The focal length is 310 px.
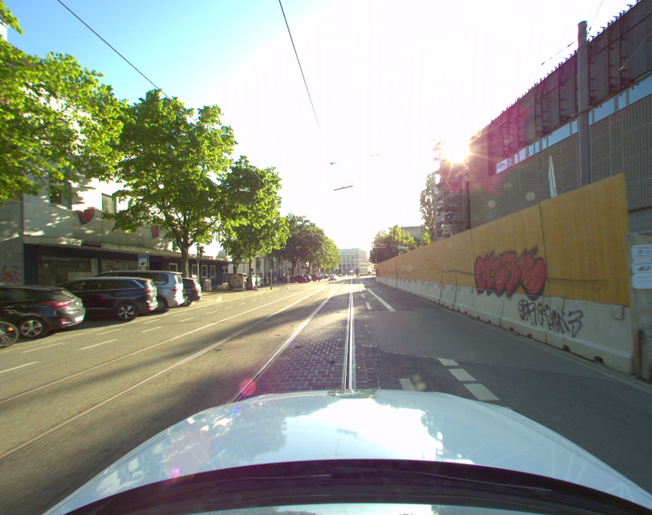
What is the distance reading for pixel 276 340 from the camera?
23.8 feet

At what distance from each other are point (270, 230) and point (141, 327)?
66.7 feet

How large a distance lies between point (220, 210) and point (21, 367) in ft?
42.8

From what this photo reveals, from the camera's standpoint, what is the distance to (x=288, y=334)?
7.86 meters

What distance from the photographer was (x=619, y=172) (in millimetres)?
4376

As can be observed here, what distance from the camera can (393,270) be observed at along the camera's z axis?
3071 cm

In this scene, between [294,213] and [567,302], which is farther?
[294,213]

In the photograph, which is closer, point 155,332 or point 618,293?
point 618,293

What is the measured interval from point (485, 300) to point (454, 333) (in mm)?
2528

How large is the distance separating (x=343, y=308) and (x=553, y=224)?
8.72 m

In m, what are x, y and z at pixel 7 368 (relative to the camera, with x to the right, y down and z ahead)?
(-5.92, 2.07, 6.12)

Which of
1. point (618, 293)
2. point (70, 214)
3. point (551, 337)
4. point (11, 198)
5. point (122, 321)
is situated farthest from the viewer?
point (70, 214)

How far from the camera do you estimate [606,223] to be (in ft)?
15.2

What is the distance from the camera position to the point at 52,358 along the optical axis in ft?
22.0

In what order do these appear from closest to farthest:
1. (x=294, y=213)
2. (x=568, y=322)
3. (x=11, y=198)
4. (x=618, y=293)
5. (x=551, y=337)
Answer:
(x=618, y=293)
(x=568, y=322)
(x=551, y=337)
(x=11, y=198)
(x=294, y=213)

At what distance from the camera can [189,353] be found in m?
6.41

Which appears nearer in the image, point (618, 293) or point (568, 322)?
point (618, 293)

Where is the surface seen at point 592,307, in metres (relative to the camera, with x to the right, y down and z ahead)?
(4.71, 0.86, 5.02)

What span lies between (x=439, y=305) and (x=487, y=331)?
6300 millimetres

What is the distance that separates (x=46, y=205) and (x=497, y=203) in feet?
129

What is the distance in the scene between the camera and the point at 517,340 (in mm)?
6622

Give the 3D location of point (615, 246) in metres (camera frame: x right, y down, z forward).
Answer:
(4.54, -0.18, 4.50)

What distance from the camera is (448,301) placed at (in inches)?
503
